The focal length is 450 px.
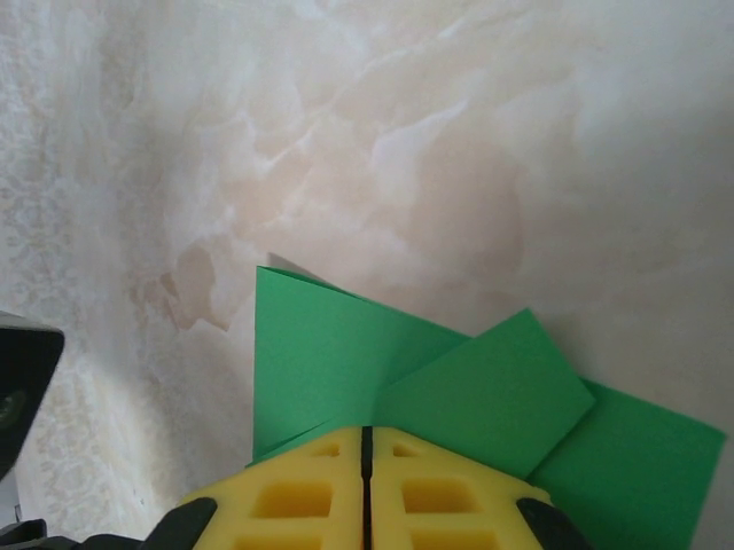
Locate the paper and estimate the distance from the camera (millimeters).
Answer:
[345,356], 98 millimeters

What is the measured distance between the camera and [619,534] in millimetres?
64

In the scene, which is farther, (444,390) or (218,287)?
(218,287)

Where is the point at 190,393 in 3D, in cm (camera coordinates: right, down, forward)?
(-6.2, 4.0, 15.9)

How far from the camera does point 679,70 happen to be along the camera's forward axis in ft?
0.174

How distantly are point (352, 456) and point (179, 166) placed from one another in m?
0.111

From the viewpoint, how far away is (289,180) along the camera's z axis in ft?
0.347

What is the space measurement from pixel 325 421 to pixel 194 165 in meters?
0.087

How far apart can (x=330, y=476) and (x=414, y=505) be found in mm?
14

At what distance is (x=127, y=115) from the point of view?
0.550ft

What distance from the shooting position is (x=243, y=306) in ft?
0.417

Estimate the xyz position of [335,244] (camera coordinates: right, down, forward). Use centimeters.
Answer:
(-0.7, -0.8, 9.8)

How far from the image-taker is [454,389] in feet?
0.257

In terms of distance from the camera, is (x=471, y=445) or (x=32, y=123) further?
(x=32, y=123)

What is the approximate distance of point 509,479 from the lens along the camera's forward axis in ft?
0.224

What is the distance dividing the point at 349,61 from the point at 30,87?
27.1cm

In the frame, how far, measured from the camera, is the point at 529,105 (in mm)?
66
